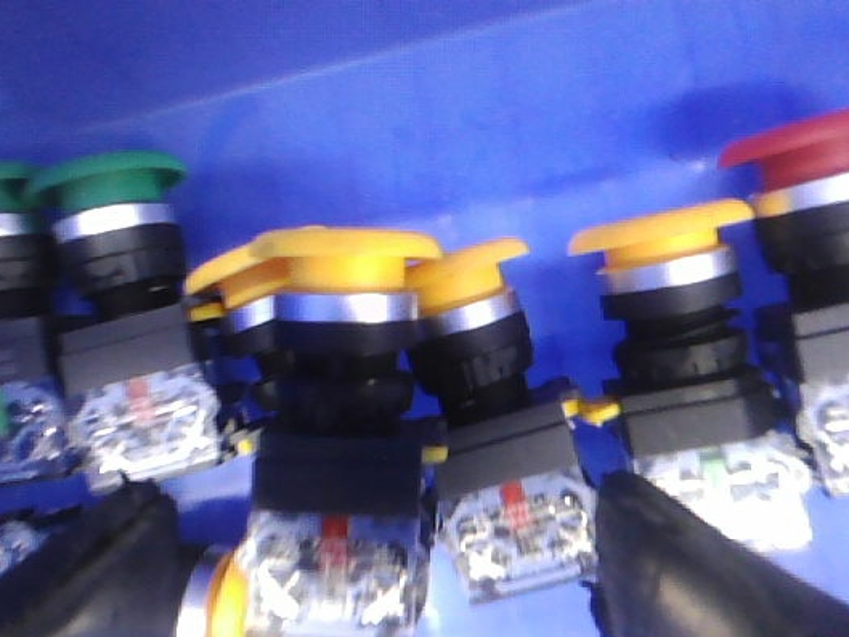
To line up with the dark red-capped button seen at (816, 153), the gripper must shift right.
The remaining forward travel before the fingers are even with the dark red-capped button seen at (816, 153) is 6.5 cm.
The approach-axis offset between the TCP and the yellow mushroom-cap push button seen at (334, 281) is 4.5 cm.
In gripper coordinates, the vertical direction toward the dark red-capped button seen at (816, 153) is up.
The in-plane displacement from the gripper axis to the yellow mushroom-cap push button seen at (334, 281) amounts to 0.7 cm to the left and 3.2 cm up.
